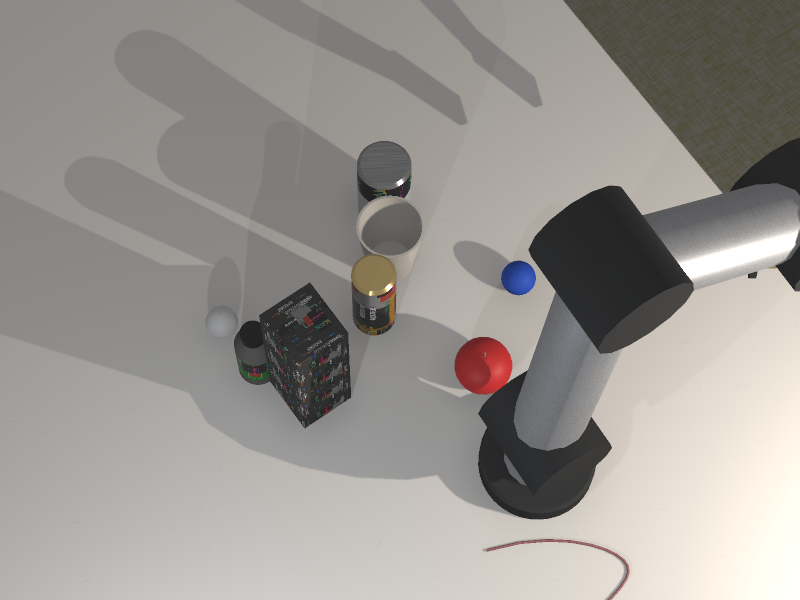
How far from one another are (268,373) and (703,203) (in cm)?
66.3

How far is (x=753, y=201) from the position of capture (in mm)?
1685

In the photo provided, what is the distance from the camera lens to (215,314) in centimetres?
214.6

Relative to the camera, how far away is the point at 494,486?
2.070m

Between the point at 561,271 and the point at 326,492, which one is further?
the point at 326,492

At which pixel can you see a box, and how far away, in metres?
[307, 354], 1.939 metres

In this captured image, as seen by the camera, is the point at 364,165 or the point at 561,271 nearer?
the point at 561,271

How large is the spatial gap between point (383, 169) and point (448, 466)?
1.194ft

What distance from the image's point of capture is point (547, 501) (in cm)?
206.4

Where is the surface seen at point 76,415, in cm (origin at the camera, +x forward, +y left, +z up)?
(213.5, 38.9, -13.9)

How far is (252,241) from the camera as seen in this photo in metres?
2.227

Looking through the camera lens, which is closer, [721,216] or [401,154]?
[721,216]

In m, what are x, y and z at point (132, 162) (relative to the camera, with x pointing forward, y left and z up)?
(2.268, 0.342, 0.176)

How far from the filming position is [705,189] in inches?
89.01

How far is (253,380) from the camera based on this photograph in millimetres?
2140

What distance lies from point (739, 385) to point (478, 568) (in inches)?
15.51

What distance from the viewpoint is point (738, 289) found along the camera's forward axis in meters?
2.208

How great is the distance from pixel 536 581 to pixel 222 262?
55.5cm
